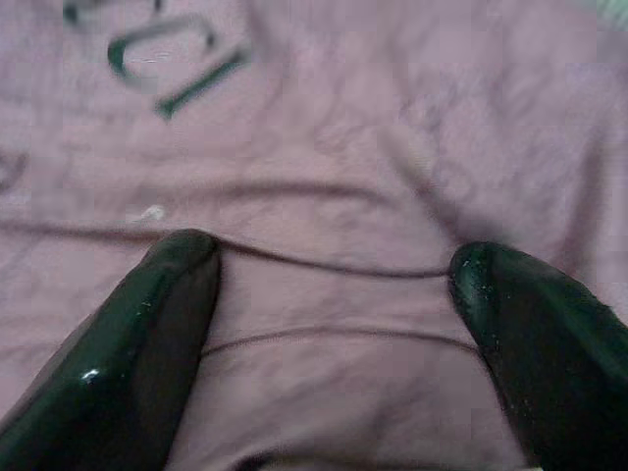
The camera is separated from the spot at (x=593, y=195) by 98 millimeters.
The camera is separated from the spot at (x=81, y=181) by 106 millimeters.
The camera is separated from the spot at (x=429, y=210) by 102 millimeters.
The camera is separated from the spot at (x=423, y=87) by 114 millimeters.
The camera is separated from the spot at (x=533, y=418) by 73 millimeters.
